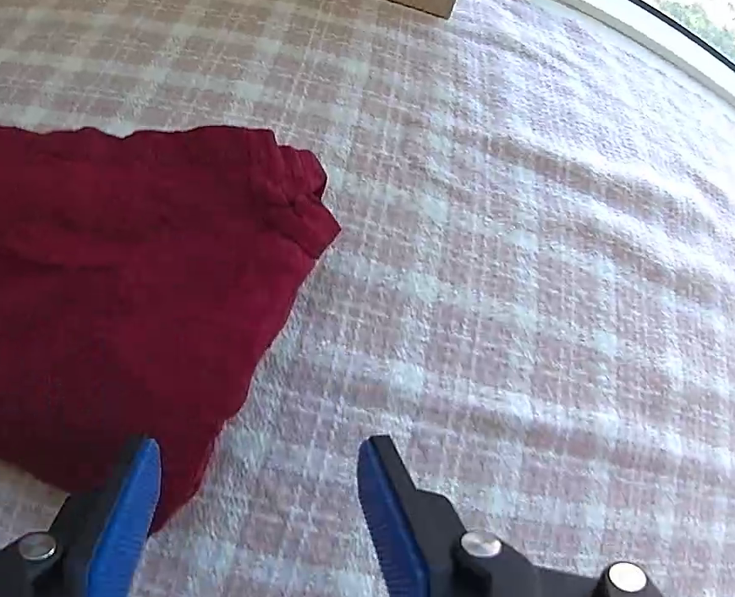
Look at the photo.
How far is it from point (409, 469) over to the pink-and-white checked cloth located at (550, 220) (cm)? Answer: The distance is about 14.0cm.
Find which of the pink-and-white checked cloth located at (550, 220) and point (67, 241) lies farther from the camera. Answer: The farther one is the pink-and-white checked cloth located at (550, 220).
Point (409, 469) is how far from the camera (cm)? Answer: I'd estimate 17.5cm.
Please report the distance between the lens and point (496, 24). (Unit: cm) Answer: The camera is 31.2cm from point (496, 24).
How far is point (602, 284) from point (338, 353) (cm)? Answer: Just about 13.9cm.
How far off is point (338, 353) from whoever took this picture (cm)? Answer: Depth: 18.5cm.
